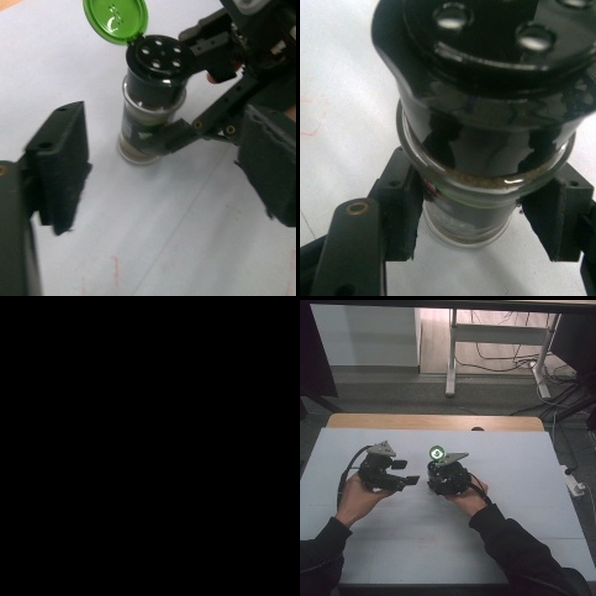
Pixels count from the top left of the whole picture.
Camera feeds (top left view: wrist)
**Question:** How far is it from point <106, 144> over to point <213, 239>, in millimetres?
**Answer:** approx. 119 mm

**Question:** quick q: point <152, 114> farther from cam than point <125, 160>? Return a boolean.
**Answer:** false

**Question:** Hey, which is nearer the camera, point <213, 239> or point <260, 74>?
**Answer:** point <260, 74>

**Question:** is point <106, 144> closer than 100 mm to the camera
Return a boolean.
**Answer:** false

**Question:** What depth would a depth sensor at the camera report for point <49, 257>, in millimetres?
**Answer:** approx. 186 mm

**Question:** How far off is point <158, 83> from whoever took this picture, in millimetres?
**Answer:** approx. 147 mm

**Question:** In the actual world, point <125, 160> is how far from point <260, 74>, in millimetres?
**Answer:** approx. 127 mm

